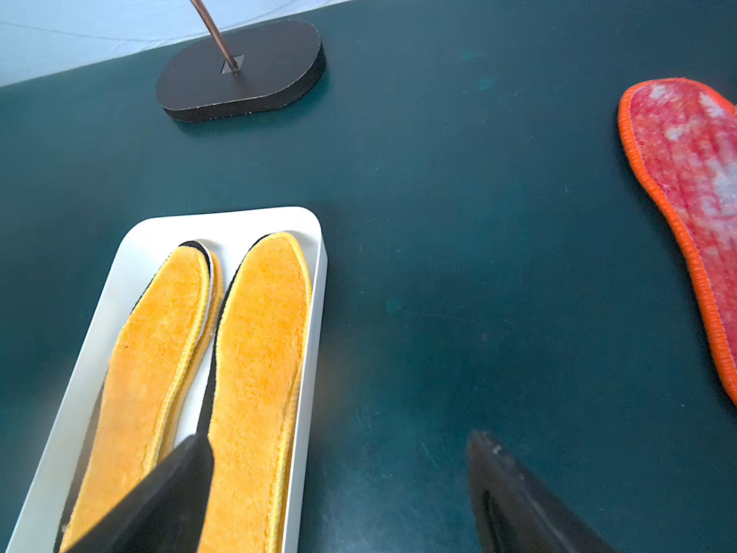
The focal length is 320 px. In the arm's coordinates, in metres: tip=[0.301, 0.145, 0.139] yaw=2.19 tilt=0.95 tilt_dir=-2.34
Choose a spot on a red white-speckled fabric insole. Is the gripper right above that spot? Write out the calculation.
Red white-speckled fabric insole: pixel (700, 154)
Where the gripper would land: (382, 455)
Gap right in the picture ~ 0.240 m
Gap up in the picture ~ 0.179 m
Picture right, in the arm's axes = (cos(yaw), sin(yaw)) = (cos(2.19), sin(2.19)) = (-0.580, 0.814)
Picture up, in the arm's axes = (-sin(yaw), cos(yaw)) = (-0.814, -0.580)
Move = gap right * picture right + gap up * picture up = 0.240 * (-0.580, 0.814) + 0.179 * (-0.814, -0.580) = (-0.285, 0.092) m
Goal = tip + move = (0.301, 0.145) + (-0.285, 0.092) = (0.016, 0.237) m
Distance to move = sqrt((-0.285)**2 + 0.092**2) = 0.299 m
Lined up (within 0.02 m)? 0.299 >= 0.02, so no
